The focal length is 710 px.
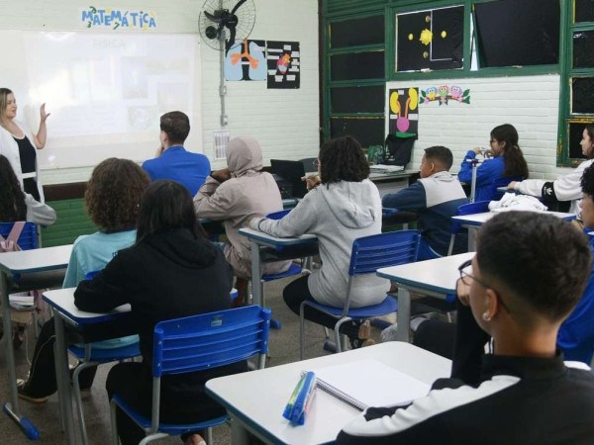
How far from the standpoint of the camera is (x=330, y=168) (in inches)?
141

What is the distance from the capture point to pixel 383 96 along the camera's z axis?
7126mm

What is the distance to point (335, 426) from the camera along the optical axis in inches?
60.6

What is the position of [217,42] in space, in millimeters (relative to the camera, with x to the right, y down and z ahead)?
(-777, -1761, 6928)

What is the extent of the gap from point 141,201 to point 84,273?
1.71ft

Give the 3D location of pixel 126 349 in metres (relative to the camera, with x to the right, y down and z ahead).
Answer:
(-0.69, 0.52, 2.89)

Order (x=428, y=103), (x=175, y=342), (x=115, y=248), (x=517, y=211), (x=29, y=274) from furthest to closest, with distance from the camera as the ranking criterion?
(x=428, y=103) → (x=29, y=274) → (x=115, y=248) → (x=175, y=342) → (x=517, y=211)

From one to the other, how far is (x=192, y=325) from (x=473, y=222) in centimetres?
237

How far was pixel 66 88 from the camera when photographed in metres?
6.13

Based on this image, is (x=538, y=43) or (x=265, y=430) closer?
(x=265, y=430)

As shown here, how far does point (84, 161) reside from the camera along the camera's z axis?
249 inches

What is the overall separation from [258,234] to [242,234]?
172 mm

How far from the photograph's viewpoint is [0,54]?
5.76 m

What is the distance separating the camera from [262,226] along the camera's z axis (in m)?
3.81

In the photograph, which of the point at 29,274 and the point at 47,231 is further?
the point at 47,231

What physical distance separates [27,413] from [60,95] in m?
3.39

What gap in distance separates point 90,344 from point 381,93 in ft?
16.4

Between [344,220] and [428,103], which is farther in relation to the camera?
[428,103]

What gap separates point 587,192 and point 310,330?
243cm

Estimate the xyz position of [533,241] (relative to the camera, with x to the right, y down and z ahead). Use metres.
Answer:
(0.40, 0.03, 1.20)

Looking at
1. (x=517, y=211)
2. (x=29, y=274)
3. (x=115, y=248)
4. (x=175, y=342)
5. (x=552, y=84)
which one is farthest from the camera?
(x=552, y=84)

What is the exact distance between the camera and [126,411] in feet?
7.97

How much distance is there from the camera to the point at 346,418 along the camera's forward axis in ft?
5.18
